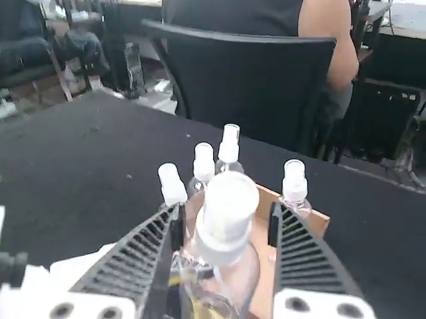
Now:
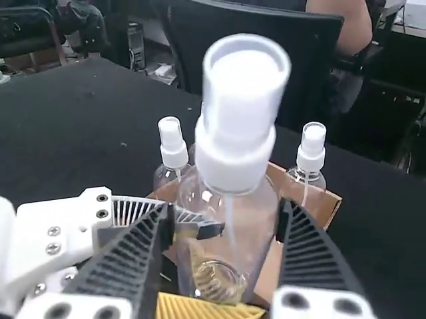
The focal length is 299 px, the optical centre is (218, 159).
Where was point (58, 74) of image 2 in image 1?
[64, 112]
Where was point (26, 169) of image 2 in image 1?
[43, 210]
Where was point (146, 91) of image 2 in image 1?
[147, 122]
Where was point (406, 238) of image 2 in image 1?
[395, 249]
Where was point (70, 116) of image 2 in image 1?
[79, 154]
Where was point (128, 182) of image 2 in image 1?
[136, 215]
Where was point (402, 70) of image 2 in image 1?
[395, 69]
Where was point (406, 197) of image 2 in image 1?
[394, 209]
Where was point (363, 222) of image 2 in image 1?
[354, 236]
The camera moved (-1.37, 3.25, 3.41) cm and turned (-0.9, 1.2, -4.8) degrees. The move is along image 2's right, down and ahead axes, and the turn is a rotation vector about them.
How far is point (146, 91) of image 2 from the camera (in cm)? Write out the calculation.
Same point in image 1: (147, 122)
Lens distortion: small
With the camera's turn undone = (147, 122) rotated by (0.9, -1.2, 4.8) degrees = (144, 111)
Parallax in y = 111 - 91 = 20 px
Pixels from centre = 111 - 159 = -48 px
Depth = (focal length * move down - pixels from centre * move ahead) / parallax = (299 * 3.25 - (-48) * 3.41) / 20 = (971.75 - (-163.68)) / 20 = 1135.43 / 20 = 56.8 cm
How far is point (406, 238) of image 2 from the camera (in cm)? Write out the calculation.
Same point in image 1: (395, 249)
Lens distortion: small
With the camera's turn undone = (395, 249) rotated by (0.9, -1.2, 4.8) degrees = (378, 257)
Parallax in x = 378 - 406 = -28 px
Pixels from centre = 378 - 218 = 160 px
Depth = (focal length * move right - pixels from centre * move ahead) / parallax = (299 * (-1.37) - 160 * 3.41) / (-28) = (-409.63 - 545.6) / (-28) = -955.23 / (-28) = 34.1 cm
